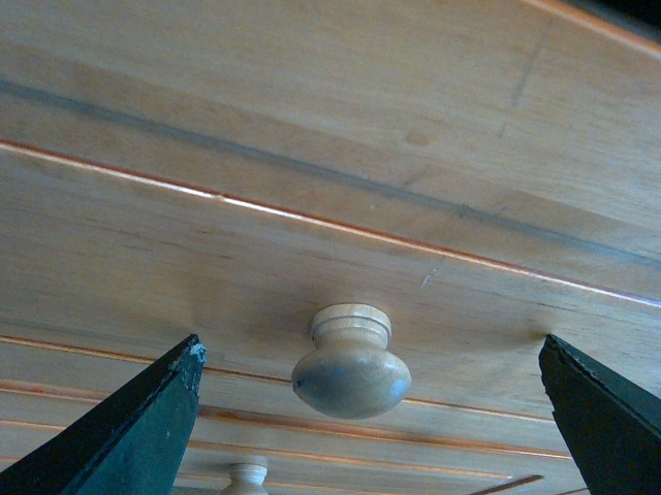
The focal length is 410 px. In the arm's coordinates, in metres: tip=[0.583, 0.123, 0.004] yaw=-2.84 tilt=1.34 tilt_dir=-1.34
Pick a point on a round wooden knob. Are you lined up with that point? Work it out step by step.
Round wooden knob: at (351, 370)
Spot straight below the gripper: (363, 344)
Offset right in the image ≈ -0.008 m
Offset up in the image ≈ -0.015 m
Image right, in the arm's axes = (cos(yaw), sin(yaw)) = (cos(-2.84), sin(-2.84)) = (-0.955, -0.297)
Image up, in the arm's axes = (-sin(yaw), cos(yaw)) = (0.297, -0.955)
Move = offset right × image right + offset up × image up = -0.008 × (-0.955, -0.297) + (-0.015) × (0.297, -0.955) = (0.003, 0.017) m
Goal = tip + move = (0.583, 0.123) + (0.003, 0.017) = (0.586, 0.140) m
Length of the move = √(0.003² + 0.017²) = 0.017 m
Lined up (within 0.02 m)? 0.017 < 0.02, so yes
